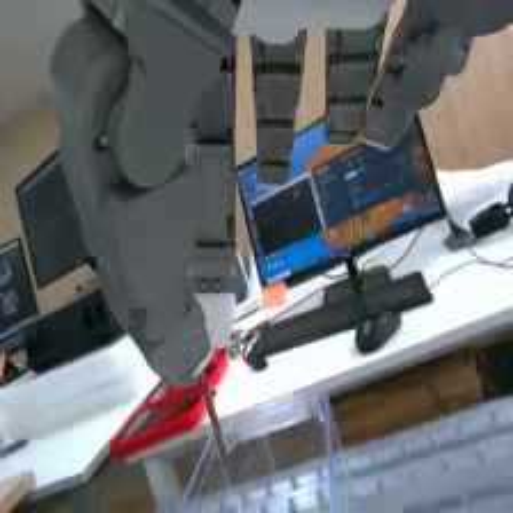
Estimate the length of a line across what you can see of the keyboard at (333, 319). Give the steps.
True size ≈ 42.9 cm
Opposite edges: (249, 354), (425, 283)
Size in the image = √((425 - 249)² + (354 - 283)²) = 190 px
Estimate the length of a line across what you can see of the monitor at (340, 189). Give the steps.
True size ≈ 54.9 cm
Opposite edges: (245, 219), (431, 162)
Size in the image = √((431 - 245)² + (219 - 162)²) = 195 px
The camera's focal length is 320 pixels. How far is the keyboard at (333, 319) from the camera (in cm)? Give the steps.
Distance = focal length · true size / size in the image = 320 · 42.9 / 190 = 72.3 cm
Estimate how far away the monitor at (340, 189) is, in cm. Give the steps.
Distance = focal length · true size / size in the image = 320 · 54.9 / 195 = 90.1 cm
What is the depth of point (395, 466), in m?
0.26
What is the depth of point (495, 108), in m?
2.17
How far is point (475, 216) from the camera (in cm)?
88.8
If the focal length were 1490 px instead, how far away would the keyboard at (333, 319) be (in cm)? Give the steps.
Distance = focal length · true size / size in the image = 1490 · 42.9 / 190 = 336.4 cm
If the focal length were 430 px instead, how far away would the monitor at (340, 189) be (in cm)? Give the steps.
Distance = focal length · true size / size in the image = 430 · 54.9 / 195 = 121.1 cm
